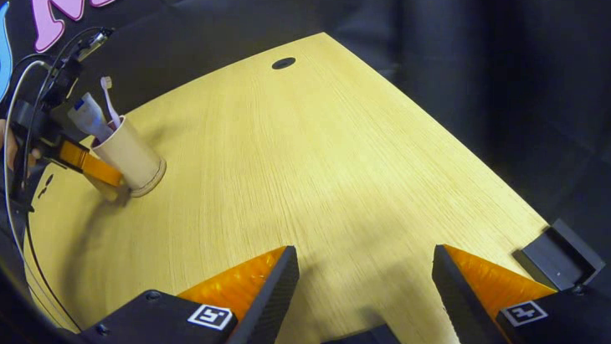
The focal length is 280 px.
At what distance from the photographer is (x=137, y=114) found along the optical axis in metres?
0.618

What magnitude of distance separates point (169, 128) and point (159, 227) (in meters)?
0.265

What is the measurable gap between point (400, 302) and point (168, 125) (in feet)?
1.743

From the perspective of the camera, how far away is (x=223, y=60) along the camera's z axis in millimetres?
621

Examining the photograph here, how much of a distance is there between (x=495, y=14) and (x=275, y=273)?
57.7cm

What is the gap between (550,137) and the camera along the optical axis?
347mm

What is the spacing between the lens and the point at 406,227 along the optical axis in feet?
0.723

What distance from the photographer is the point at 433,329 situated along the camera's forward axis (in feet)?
0.501

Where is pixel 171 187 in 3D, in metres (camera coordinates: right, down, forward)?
(-0.202, 0.033, 0.369)

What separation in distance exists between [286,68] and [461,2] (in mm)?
408

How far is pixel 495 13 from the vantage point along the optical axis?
333 millimetres

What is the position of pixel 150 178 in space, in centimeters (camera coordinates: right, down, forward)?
(-25.7, 2.2, 39.2)

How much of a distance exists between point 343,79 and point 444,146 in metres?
0.236

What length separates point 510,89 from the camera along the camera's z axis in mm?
398

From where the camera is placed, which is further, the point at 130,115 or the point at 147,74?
the point at 130,115

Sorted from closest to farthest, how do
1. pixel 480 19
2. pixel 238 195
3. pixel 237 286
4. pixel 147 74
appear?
pixel 237 286 < pixel 238 195 < pixel 480 19 < pixel 147 74

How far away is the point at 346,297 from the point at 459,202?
0.451ft

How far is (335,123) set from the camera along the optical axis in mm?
354

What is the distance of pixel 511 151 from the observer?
1.548 feet

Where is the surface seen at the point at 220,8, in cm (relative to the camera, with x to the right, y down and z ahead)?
(-22.1, -40.7, 49.6)

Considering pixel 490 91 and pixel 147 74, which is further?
pixel 147 74

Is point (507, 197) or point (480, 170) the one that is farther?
point (480, 170)

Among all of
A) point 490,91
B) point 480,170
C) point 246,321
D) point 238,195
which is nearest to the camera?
point 246,321
